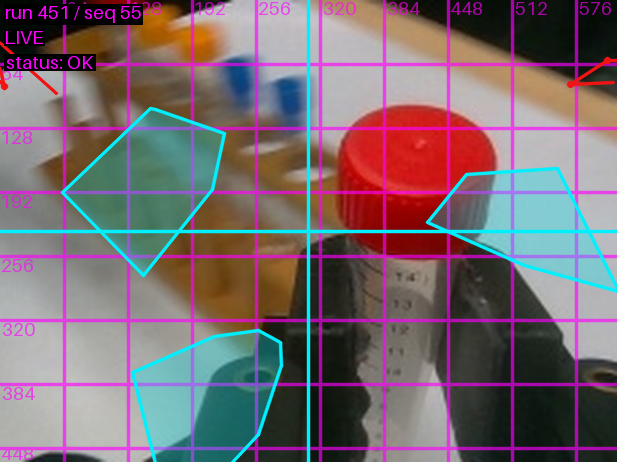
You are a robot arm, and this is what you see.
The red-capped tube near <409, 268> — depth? 2.8 in, roughly.
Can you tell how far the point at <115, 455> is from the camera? 9.8 in, roughly.
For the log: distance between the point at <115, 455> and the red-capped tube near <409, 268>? Best guess: 8.7 in.
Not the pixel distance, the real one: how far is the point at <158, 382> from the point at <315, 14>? Looks like 17.1 in.
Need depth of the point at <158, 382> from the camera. That's 10.8 in.
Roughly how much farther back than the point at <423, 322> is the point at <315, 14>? By about 20.3 in.
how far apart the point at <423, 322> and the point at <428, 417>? Close to 7.7 in.
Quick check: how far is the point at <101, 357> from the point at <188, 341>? Close to 1.6 in.
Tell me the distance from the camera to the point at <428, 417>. Around 10.1 in.
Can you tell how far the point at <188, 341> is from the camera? I'd estimate 11.5 in.
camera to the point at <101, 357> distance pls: Depth: 11.3 in.
